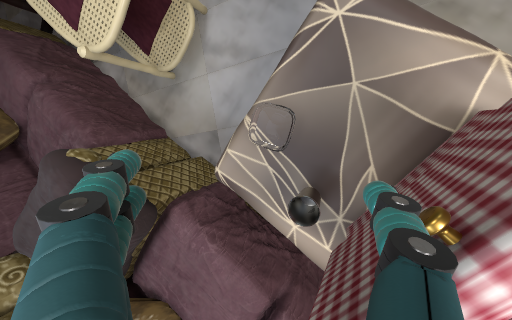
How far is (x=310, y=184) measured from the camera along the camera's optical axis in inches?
21.64

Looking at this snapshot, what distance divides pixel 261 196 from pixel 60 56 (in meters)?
1.453

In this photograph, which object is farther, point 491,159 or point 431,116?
point 431,116

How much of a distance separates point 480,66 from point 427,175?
0.922 ft

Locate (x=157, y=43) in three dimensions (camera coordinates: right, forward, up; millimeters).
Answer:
(-487, 1034, 577)

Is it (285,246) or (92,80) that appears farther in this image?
(92,80)

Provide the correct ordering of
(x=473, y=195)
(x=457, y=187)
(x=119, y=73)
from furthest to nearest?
1. (x=119, y=73)
2. (x=457, y=187)
3. (x=473, y=195)

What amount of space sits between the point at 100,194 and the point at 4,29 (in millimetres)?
1767

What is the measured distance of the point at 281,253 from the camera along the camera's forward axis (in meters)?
0.810

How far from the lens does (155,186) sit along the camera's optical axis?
0.760 m

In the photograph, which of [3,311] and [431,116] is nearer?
[431,116]

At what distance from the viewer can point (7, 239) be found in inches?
33.18

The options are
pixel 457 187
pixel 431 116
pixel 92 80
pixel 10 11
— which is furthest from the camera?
pixel 10 11

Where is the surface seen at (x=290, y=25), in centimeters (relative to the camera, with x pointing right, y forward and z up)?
(14.9, 90.2, 58.1)

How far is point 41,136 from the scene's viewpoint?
0.948m

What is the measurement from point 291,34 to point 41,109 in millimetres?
1143

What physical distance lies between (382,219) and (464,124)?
0.480 meters

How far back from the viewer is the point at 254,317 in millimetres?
670

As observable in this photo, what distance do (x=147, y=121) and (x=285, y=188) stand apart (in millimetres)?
950

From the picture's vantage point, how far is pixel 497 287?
4.53 inches

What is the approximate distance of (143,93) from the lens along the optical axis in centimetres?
128.5

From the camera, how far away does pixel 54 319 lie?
3.6 cm

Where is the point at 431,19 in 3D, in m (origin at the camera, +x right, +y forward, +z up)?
(0.339, 0.403, 0.271)
